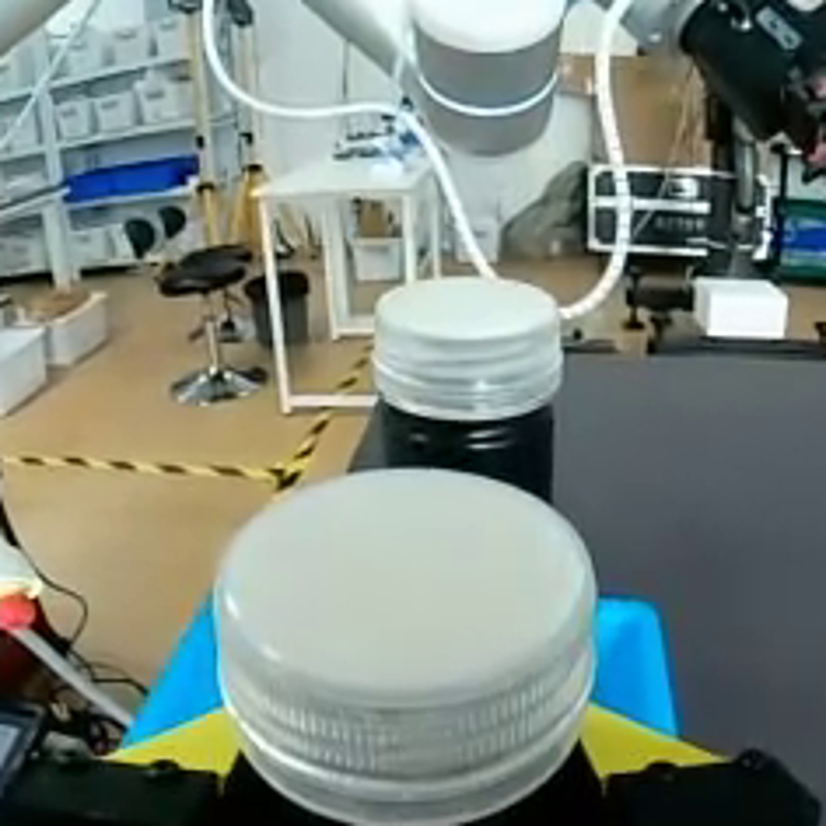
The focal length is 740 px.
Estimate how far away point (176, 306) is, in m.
3.514
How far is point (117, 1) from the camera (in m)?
3.582
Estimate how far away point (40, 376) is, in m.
2.661
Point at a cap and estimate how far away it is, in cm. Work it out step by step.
Location: (404, 610)
Edge pixels: (222, 649), (593, 649)
Span in pixels = 593 - 222 = 371 px
True span ≈ 3.9 cm
Distance = focal length × true span / span in pixels = 740 × 3.9 / 371 = 7.8 cm
